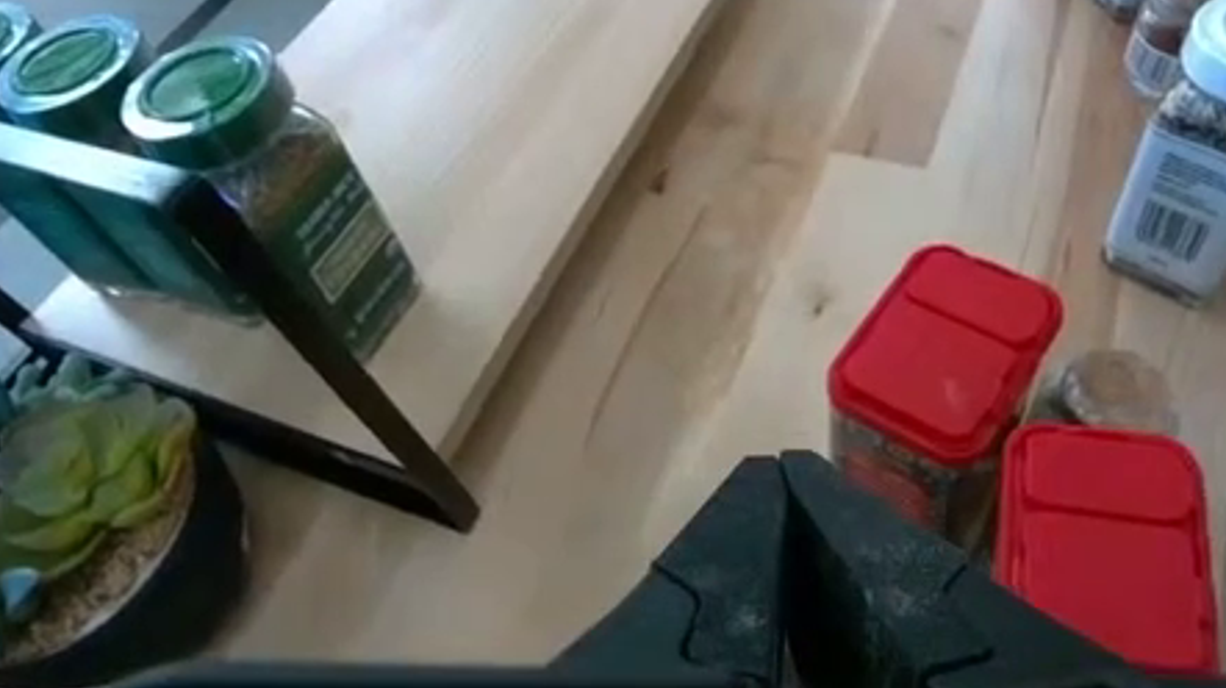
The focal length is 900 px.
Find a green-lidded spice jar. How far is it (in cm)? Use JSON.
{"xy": [220, 120], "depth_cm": 24.0}
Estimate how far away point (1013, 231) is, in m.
0.38
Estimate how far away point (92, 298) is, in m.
0.35
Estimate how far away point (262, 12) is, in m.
2.25
